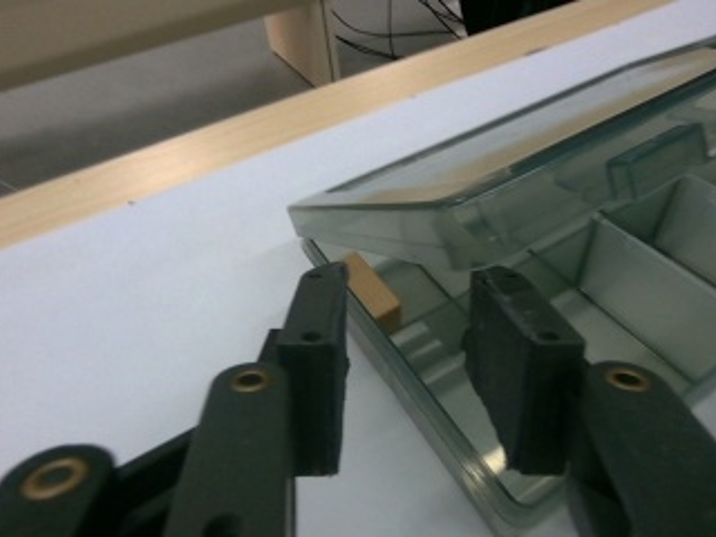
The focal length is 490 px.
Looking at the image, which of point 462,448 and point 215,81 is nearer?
point 462,448

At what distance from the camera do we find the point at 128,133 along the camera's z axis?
1.743m

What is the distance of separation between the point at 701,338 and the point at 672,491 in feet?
0.486

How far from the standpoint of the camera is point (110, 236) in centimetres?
27.3

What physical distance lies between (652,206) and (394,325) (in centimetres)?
12.3

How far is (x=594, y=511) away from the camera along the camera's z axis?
64 mm

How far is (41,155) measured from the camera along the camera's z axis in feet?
5.554

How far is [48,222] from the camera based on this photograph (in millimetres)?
323

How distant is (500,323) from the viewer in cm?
8.7

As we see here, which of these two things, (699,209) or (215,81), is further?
(215,81)

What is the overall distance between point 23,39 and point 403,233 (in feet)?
5.034

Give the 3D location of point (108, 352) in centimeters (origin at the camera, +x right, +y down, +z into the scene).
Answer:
(-11.1, 3.7, 21.7)

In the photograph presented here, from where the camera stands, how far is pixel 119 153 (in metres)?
1.650

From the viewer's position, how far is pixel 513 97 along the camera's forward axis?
1.088 ft

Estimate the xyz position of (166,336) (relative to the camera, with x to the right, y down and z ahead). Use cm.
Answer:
(-8.6, 3.1, 21.9)

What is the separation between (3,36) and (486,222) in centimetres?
156.2

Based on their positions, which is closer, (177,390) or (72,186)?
(177,390)

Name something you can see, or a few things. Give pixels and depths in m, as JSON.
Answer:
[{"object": "small wooden block", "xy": [374, 294], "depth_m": 0.187}]
